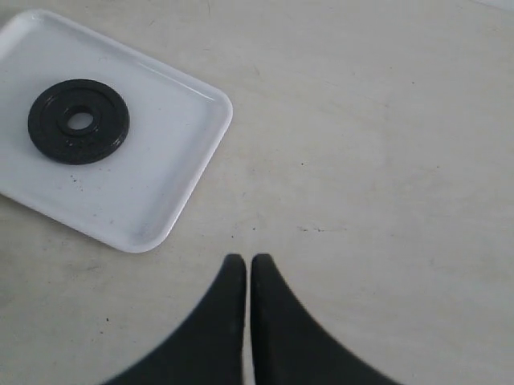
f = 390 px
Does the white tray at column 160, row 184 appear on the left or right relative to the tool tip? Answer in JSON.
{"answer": "left"}

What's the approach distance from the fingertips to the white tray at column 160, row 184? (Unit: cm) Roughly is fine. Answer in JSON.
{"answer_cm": 26}

